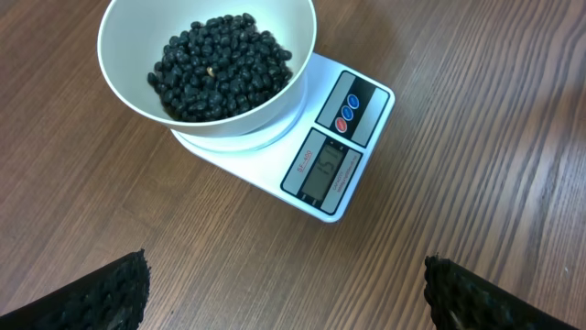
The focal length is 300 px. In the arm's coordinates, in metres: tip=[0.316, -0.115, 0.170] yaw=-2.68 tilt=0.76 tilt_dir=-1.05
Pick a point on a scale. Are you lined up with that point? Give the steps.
Scale: at (302, 157)
Spot straight below the gripper: (303, 263)
Error right in the picture ≈ -0.001 m
Error up in the picture ≈ 0.094 m
Picture right, in the arm's axes = (cos(yaw), sin(yaw)) = (cos(-2.68), sin(-2.68)) = (-0.895, -0.445)
Picture up, in the arm's axes = (-sin(yaw), cos(yaw)) = (0.445, -0.895)
Move = error right × picture right + error up × picture up = -0.001 × (-0.895, -0.445) + 0.094 × (0.445, -0.895) = (0.043, -0.084) m
Target = tip + move = (0.316, -0.115) + (0.043, -0.084) = (0.359, -0.199) m
Length of the move = √(0.043² + (-0.084)²) = 0.094 m
Lined up (within 0.02 m)? 0.094 ≥ 0.02, so no
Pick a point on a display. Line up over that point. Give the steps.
Display: at (316, 186)
Spot straight below the gripper: (303, 263)
Error right in the picture ≈ 0.012 m
Error up in the picture ≈ 0.068 m
Picture right, in the arm's axes = (cos(yaw), sin(yaw)) = (cos(-2.68), sin(-2.68)) = (-0.895, -0.445)
Picture up, in the arm's axes = (-sin(yaw), cos(yaw)) = (0.445, -0.895)
Move = error right × picture right + error up × picture up = 0.012 × (-0.895, -0.445) + 0.068 × (0.445, -0.895) = (0.020, -0.066) m
Target = tip + move = (0.316, -0.115) + (0.020, -0.066) = (0.336, -0.181) m
Length of the move = √(0.020² + (-0.066)²) = 0.069 m
Already lined up (within 0.02 m)? 0.069 ≥ 0.02, so no
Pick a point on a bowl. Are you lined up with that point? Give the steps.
Bowl: at (141, 22)
Spot straight below the gripper: (303, 263)
Error right in the picture ≈ -0.140 m
Error up in the picture ≈ 0.198 m
Picture right, in the arm's axes = (cos(yaw), sin(yaw)) = (cos(-2.68), sin(-2.68)) = (-0.895, -0.445)
Picture up, in the arm's axes = (-sin(yaw), cos(yaw)) = (0.445, -0.895)
Move = error right × picture right + error up × picture up = -0.140 × (-0.895, -0.445) + 0.198 × (0.445, -0.895) = (0.213, -0.115) m
Target = tip + move = (0.316, -0.115) + (0.213, -0.115) = (0.529, -0.230) m
Length of the move = √(0.213² + (-0.115)²) = 0.242 m
Lined up (within 0.02 m)? 0.242 ≥ 0.02, so no
